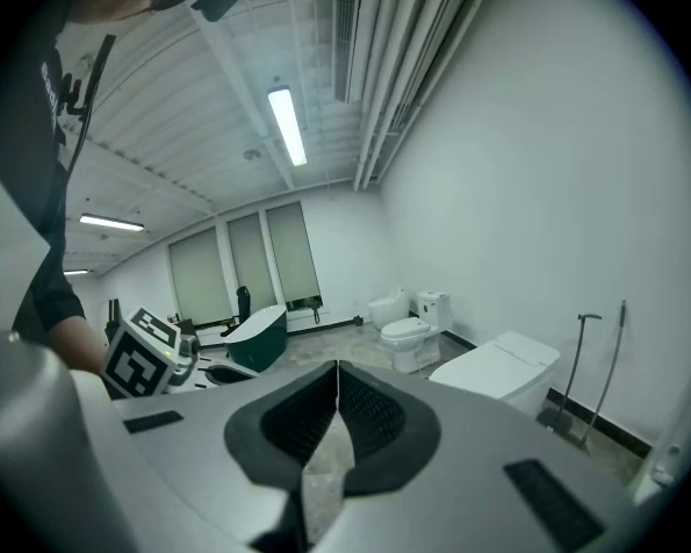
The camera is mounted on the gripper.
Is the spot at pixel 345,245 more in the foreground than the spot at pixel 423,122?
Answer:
No.
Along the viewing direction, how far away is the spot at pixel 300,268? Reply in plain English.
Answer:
Its depth is about 3.11 m.
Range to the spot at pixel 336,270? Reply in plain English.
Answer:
Maybe 3.10 m.
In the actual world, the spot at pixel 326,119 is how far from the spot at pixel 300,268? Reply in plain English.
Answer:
Straight line: 2.33 m.
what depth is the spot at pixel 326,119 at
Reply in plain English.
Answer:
It's roughly 1.64 m from the lens.
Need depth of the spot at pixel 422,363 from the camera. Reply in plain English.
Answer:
Somewhere near 1.50 m.
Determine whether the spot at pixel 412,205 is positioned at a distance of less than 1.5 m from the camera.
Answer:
No.
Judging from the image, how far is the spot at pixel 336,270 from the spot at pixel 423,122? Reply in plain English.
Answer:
2.46 m
